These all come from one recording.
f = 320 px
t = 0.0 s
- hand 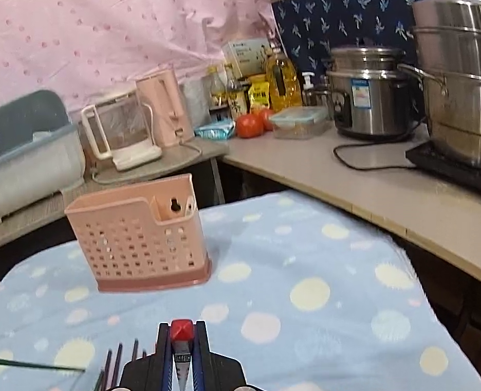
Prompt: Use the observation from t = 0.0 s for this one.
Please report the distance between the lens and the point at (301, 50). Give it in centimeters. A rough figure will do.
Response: 130 centimeters.

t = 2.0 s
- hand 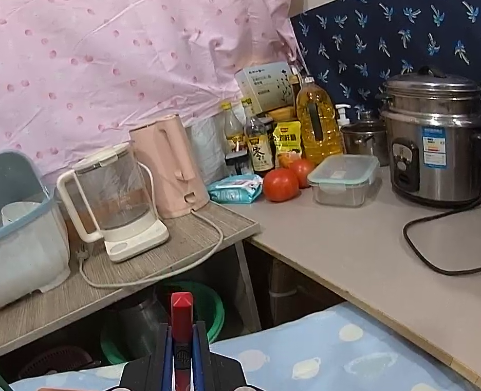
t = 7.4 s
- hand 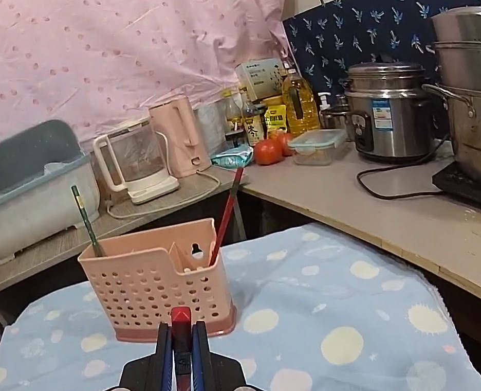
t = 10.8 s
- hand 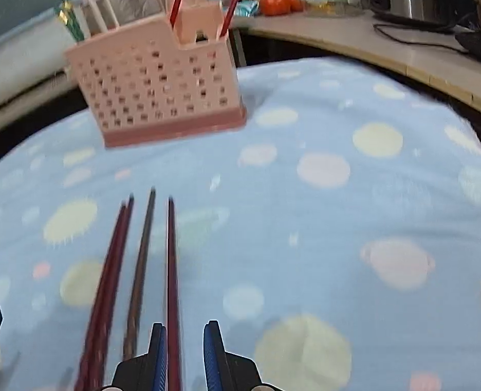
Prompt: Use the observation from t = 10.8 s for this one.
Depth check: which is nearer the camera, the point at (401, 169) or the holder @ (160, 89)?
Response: The point at (401, 169) is the nearer one.

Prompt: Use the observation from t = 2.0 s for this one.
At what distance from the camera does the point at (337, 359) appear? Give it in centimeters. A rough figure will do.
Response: Looks like 37 centimeters.

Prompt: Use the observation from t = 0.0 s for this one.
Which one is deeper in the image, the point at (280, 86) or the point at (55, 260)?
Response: That's the point at (280, 86).

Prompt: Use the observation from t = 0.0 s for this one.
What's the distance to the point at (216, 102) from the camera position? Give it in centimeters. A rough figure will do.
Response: 126 centimeters.

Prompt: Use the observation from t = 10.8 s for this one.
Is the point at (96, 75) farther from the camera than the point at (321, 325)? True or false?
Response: true

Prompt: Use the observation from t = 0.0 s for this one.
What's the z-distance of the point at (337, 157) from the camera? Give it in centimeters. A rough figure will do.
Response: Roughly 73 centimeters.

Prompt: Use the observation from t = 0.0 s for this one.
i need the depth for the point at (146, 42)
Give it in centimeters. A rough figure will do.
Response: That's 106 centimeters.

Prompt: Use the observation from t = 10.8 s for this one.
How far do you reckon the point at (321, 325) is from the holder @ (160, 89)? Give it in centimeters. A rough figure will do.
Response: Around 29 centimeters.

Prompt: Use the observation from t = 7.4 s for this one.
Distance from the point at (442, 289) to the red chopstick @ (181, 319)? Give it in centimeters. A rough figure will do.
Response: Roughly 47 centimeters in a straight line.

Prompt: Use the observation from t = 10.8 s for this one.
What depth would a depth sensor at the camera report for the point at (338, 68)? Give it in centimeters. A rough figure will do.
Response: Maybe 51 centimeters.

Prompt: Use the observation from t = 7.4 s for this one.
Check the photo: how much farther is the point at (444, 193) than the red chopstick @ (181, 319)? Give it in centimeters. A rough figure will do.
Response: That's about 48 centimeters.

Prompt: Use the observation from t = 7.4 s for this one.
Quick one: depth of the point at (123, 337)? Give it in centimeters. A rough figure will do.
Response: Around 42 centimeters.

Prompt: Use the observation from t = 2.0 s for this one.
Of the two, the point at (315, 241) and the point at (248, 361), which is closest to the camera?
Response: The point at (248, 361).

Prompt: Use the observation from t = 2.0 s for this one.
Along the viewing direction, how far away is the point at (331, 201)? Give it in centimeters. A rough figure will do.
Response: Roughly 71 centimeters.

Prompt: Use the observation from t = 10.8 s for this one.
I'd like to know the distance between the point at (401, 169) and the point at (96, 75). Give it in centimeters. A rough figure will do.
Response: I get 34 centimeters.

